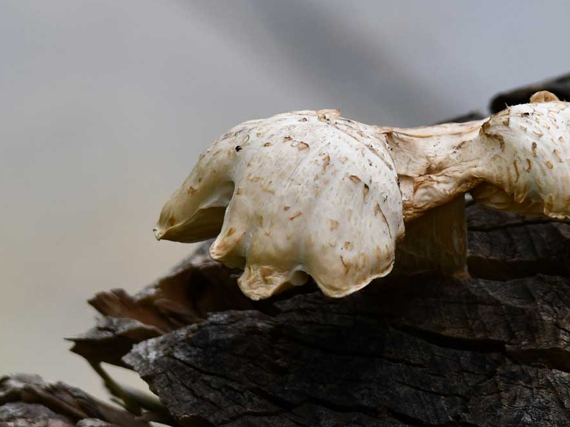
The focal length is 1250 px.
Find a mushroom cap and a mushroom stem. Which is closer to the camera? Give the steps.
Mushroom cap: at (293, 203), depth ≈ 28.1 cm
Mushroom stem: at (435, 242), depth ≈ 33.2 cm
Comparison: 28.1 < 33.2
Answer: mushroom cap
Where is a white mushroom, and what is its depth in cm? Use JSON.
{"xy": [376, 189], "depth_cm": 28.8}
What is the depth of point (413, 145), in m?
0.324
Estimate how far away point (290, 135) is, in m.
0.299
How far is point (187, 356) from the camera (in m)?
0.320
